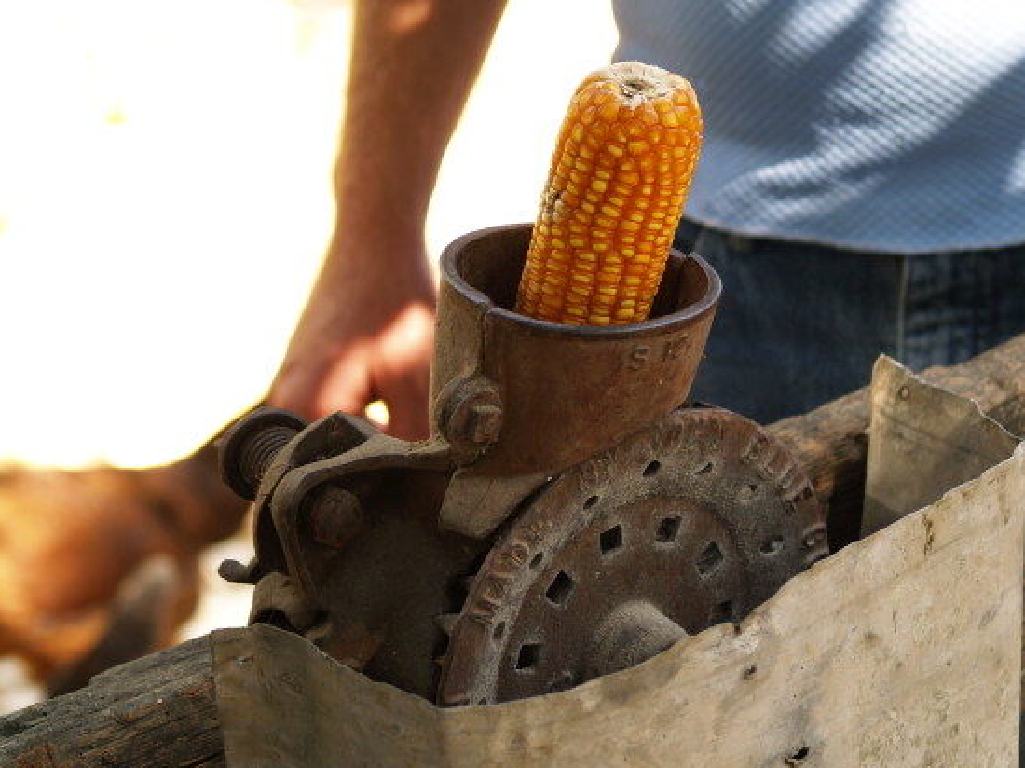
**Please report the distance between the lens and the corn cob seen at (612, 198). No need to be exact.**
80 centimeters.

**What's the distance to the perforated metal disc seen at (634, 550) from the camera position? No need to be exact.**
85 centimeters.

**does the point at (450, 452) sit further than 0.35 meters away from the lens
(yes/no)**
Yes.

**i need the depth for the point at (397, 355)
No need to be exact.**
121 centimeters.

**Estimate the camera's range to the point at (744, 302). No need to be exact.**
127 centimeters.

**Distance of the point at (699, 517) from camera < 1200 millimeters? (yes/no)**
Yes.

